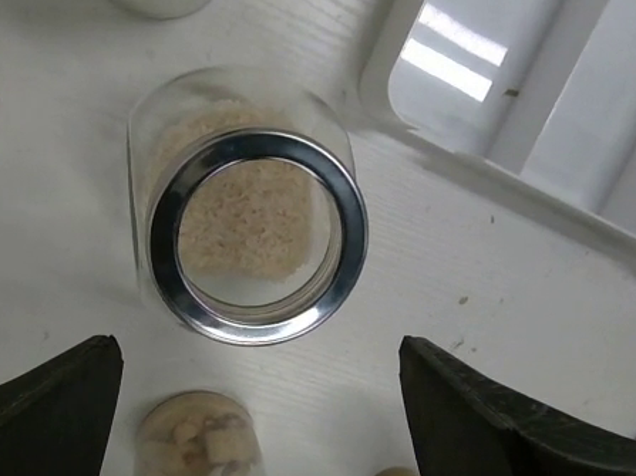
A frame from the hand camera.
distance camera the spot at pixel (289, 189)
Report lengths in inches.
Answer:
around 10.1 inches
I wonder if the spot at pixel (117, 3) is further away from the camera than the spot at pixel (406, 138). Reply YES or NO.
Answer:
NO
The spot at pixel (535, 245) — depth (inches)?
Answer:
around 12.6 inches
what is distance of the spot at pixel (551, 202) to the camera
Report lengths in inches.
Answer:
around 12.0 inches
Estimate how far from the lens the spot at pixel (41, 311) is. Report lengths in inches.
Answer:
around 10.0 inches
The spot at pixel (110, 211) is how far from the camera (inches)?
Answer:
around 9.9 inches
